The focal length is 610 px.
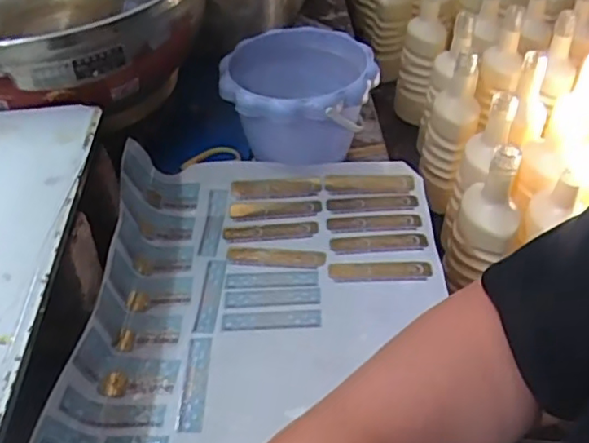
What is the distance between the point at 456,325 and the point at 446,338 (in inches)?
0.51

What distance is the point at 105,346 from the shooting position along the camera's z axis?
0.48 metres

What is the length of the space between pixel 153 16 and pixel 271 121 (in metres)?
0.14

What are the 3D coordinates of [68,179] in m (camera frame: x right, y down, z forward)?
(-0.168, -0.031, 0.455)

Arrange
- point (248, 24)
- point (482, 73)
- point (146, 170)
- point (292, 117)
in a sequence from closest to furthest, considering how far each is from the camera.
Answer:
point (292, 117), point (146, 170), point (248, 24), point (482, 73)

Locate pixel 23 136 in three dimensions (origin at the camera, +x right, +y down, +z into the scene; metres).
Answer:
(-0.220, -0.069, 0.498)

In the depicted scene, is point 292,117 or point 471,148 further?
point 471,148

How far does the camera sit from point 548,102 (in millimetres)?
1016

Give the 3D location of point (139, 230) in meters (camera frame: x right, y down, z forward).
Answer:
(-0.145, 0.008, 0.573)

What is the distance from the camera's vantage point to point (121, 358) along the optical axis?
493 millimetres

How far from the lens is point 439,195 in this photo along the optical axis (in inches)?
38.05

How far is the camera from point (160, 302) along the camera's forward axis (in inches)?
21.21

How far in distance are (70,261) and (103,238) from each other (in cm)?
6.6

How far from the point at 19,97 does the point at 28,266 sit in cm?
18.6

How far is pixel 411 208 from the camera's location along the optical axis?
0.62 meters

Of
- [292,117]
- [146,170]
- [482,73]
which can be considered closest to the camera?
[292,117]

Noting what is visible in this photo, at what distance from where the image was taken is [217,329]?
51.6cm

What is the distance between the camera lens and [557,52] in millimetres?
957

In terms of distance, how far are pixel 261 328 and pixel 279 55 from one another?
292mm

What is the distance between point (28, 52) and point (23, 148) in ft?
0.25

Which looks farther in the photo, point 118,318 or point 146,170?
point 146,170

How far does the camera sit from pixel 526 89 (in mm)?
847

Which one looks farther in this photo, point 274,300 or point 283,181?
point 283,181
